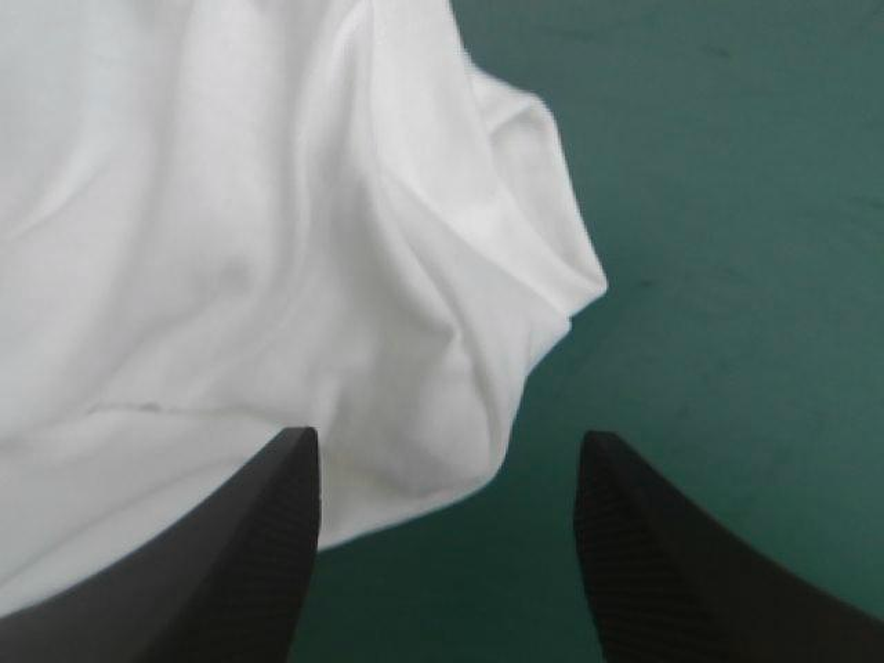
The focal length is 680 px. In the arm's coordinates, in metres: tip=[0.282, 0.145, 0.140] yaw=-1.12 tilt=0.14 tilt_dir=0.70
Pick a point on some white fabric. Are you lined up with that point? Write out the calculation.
White fabric: pixel (281, 214)
Where the gripper would land: (453, 379)
Gap right in the picture: about -0.045 m
Gap up in the picture: about 0.041 m
Picture right, in the arm's axes = (cos(yaw), sin(yaw)) = (cos(-1.12), sin(-1.12)) = (0.436, -0.900)
Picture up, in the arm's axes = (-sin(yaw), cos(yaw)) = (0.900, 0.436)
Move = gap right * picture right + gap up * picture up = -0.045 * (0.436, -0.900) + 0.041 * (0.900, 0.436) = (0.017, 0.058) m
Goal = tip + move = (0.282, 0.145) + (0.017, 0.058) = (0.299, 0.203) m
Length of the move = sqrt(0.017^2 + 0.058^2) = 0.060 m
Lined up (within 0.02 m)? 0.060 >= 0.02, so no
